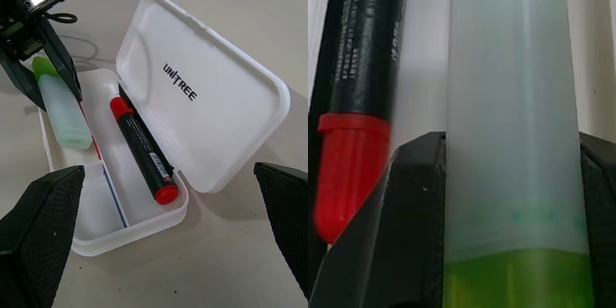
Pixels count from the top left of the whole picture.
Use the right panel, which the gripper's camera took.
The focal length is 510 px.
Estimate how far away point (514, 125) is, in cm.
8.6
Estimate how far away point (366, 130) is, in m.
0.135
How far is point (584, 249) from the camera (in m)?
0.074
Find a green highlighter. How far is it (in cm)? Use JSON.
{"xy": [511, 188], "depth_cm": 8.2}
